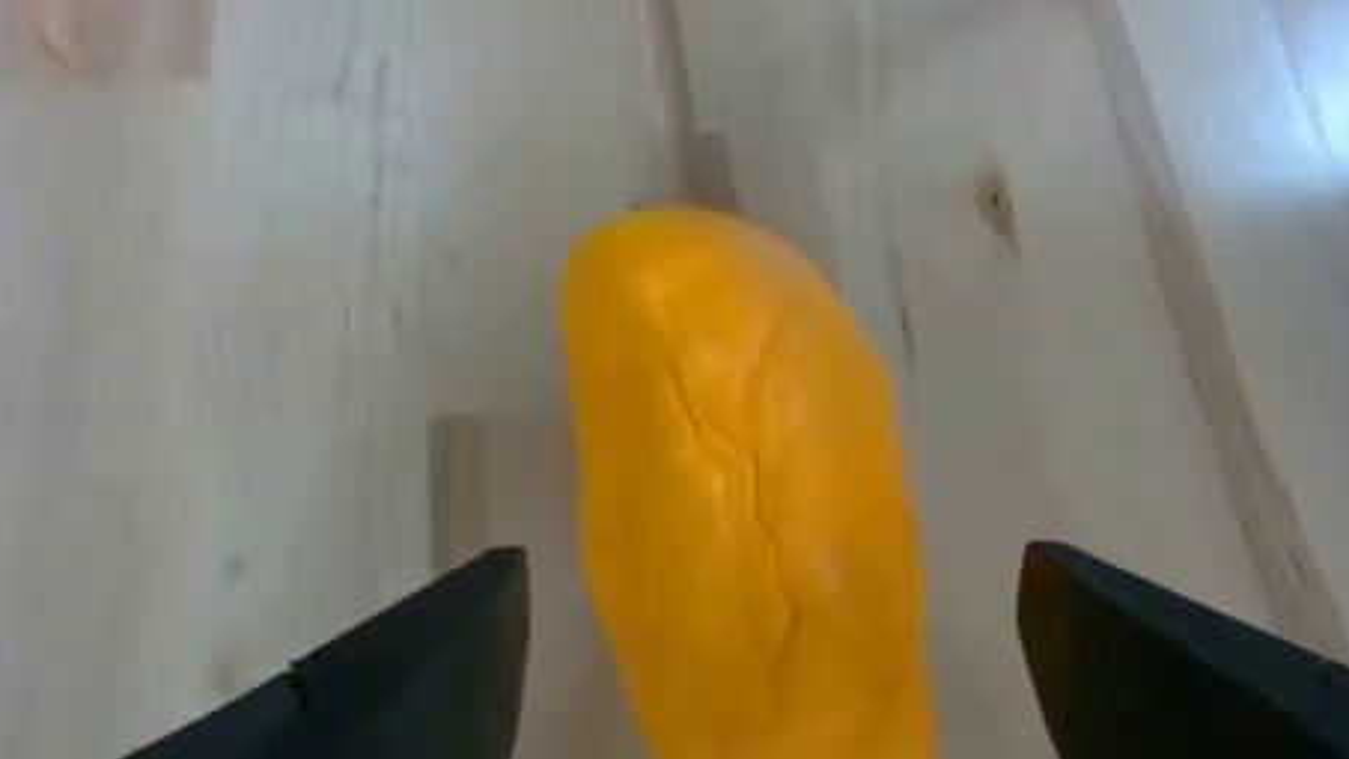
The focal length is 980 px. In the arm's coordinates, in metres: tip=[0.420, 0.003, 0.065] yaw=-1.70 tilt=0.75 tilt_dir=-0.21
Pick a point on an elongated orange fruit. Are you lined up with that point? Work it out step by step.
Elongated orange fruit: pixel (757, 540)
Where the gripper would land if lowered vertically: (767, 641)
Offset right in the picture ≈ -0.001 m
Offset up in the picture ≈ 0.013 m
Picture right, in the arm's axes = (cos(yaw), sin(yaw)) = (cos(-1.70), sin(-1.70)) = (-0.129, -0.992)
Picture up, in the arm's axes = (-sin(yaw), cos(yaw)) = (0.992, -0.129)
Move = offset right × picture right + offset up × picture up = -0.001 × (-0.129, -0.992) + 0.013 × (0.992, -0.129) = (0.013, -0.001) m
Target = tip + move = (0.420, 0.003) + (0.013, -0.001) = (0.433, 0.002) m
Length of the move = √(0.013² + (-0.001)²) = 0.013 m
Lined up (within 0.02 m)? 0.013 < 0.02, so yes
